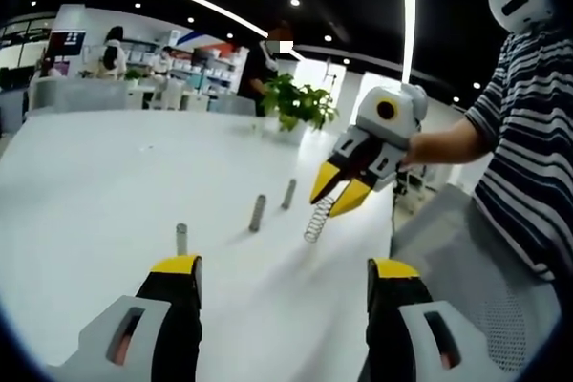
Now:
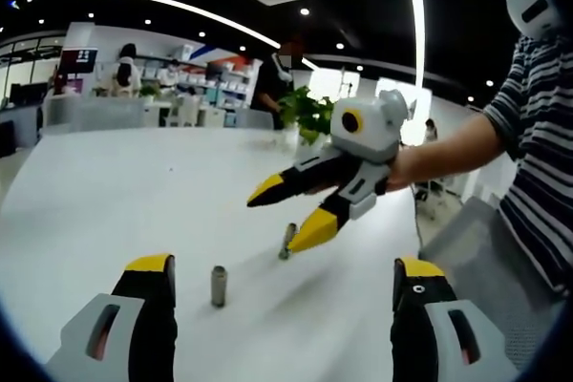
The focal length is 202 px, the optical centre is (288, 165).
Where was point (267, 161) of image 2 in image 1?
[248, 146]
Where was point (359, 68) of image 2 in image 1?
[346, 61]
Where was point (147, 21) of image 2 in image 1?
[137, 5]
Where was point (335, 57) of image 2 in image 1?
[322, 49]
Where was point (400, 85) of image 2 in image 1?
[386, 80]
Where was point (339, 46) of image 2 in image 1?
[327, 38]
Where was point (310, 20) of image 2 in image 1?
[300, 11]
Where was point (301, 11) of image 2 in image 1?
[291, 2]
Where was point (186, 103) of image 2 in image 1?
[170, 88]
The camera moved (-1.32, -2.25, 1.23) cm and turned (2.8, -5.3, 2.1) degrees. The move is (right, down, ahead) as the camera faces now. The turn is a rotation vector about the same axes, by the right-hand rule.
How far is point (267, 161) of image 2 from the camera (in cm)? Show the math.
Match in image 1: (248, 146)
Lens distortion: small
Without the rotation = (248, 146) rotated by (-2.8, 5.3, -2.1) degrees = (267, 157)
Parallax in y = 157 - 161 = -4 px, too small to triangulate
Depth ~ 73.5 cm
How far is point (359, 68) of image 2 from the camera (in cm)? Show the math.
Match in image 1: (346, 61)
Lens distortion: too large to triangulate
Depth ~ 453.9 cm
